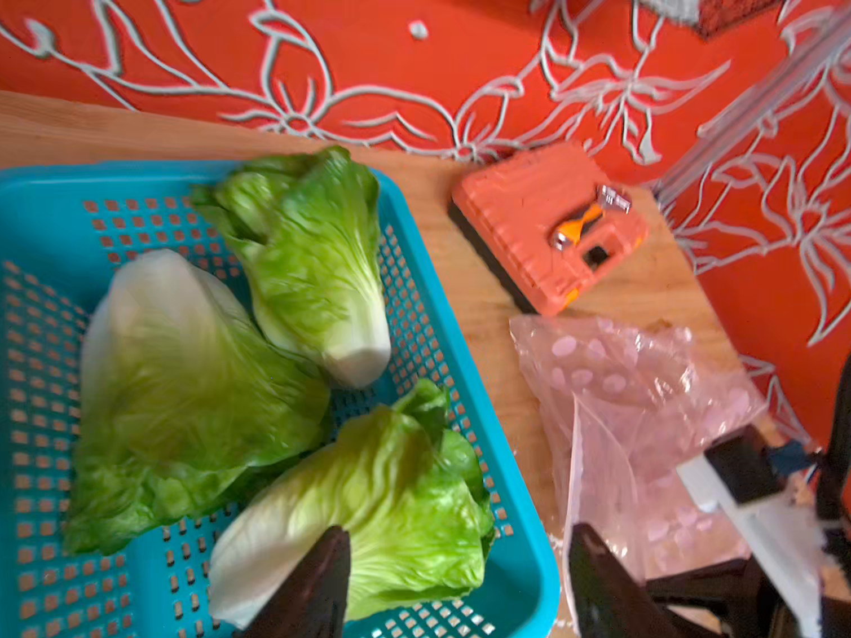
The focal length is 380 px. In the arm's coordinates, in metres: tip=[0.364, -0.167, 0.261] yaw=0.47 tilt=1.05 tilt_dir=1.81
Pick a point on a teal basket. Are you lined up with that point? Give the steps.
Teal basket: pixel (46, 612)
Where the gripper would land if lowered straight down: (373, 554)
Offset right in the picture ≈ -0.136 m
Offset up in the picture ≈ -0.022 m
Picture right, in the arm's axes = (cos(yaw), sin(yaw)) = (cos(0.47), sin(0.47)) = (0.892, 0.453)
Picture up, in the arm's axes = (-sin(yaw), cos(yaw)) = (-0.453, 0.892)
Move = offset right × picture right + offset up × picture up = -0.136 × (0.892, 0.453) + (-0.022) × (-0.453, 0.892) = (-0.111, -0.081) m
Target = tip + move = (0.364, -0.167) + (-0.111, -0.081) = (0.253, -0.248) m
Distance to move = √((-0.111)² + (-0.081)²) = 0.137 m
Lined up (within 0.02 m)? 0.137 ≥ 0.02, so no
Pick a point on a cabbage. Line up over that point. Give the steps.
Cabbage: pixel (294, 210)
Where the gripper would land if lowered straight down: (373, 554)
Offset right in the picture ≈ -0.069 m
Offset up in the picture ≈ 0.162 m
Picture right, in the arm's axes = (cos(yaw), sin(yaw)) = (cos(0.47), sin(0.47)) = (0.892, 0.453)
Picture up, in the arm's axes = (-sin(yaw), cos(yaw)) = (-0.453, 0.892)
Move = offset right × picture right + offset up × picture up = -0.069 × (0.892, 0.453) + 0.162 × (-0.453, 0.892) = (-0.135, 0.113) m
Target = tip + move = (0.364, -0.167) + (-0.135, 0.113) = (0.229, -0.054) m
Distance to move = √((-0.135)² + 0.113²) = 0.176 m
Lined up before moving (within 0.02 m)? 0.176 ≥ 0.02, so no
